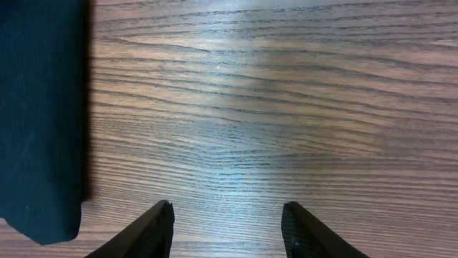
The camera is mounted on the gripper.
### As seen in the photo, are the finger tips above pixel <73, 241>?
Yes.

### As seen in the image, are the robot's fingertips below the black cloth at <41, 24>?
Yes.

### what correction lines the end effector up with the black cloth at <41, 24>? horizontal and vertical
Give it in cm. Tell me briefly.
Roughly 10.7 centimeters left and 7.1 centimeters up.

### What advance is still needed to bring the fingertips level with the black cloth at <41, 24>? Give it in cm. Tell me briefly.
7.3 centimeters.

